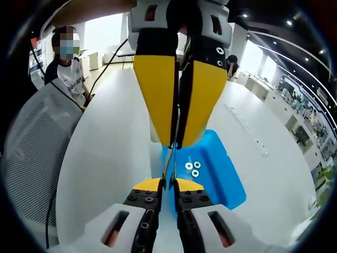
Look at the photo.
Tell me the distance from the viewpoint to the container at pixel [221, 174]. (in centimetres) About 19.6 cm.
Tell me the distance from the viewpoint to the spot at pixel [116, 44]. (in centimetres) About 283.5 cm.
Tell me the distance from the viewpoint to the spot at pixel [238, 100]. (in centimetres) About 54.8 cm.
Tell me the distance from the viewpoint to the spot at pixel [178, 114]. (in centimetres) About 5.9 cm.
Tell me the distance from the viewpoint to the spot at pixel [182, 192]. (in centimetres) About 7.8 cm.
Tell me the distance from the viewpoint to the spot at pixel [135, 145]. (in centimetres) About 24.0 cm.
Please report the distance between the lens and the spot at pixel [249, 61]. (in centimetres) The camera is 275.4 cm from the spot at pixel [249, 61].
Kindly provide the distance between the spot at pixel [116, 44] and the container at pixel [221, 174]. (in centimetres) Close to 456.7 cm.
